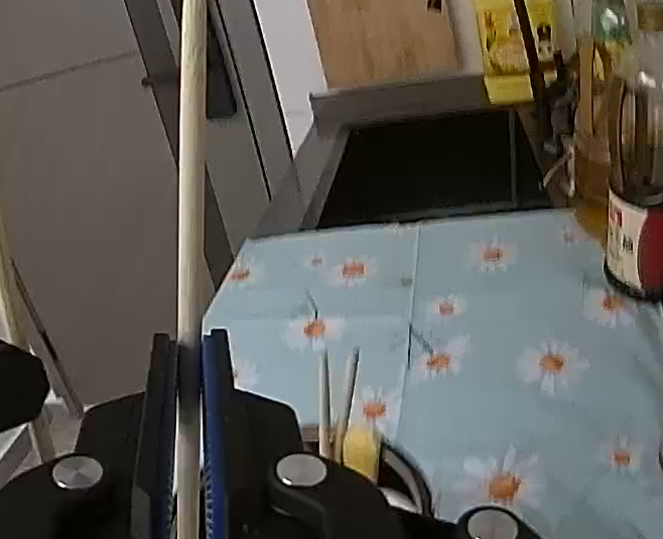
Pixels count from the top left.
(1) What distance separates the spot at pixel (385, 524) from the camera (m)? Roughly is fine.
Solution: 0.08 metres.
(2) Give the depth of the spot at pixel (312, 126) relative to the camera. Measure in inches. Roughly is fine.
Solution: Around 46 inches.
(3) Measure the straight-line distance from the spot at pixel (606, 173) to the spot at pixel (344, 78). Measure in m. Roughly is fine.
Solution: Looks like 0.65 metres.
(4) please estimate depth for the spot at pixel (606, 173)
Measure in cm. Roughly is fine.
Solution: Somewhere near 59 centimetres.
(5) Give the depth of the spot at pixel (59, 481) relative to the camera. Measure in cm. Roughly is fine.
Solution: Somewhere near 7 centimetres.
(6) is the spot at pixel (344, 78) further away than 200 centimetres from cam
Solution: nope
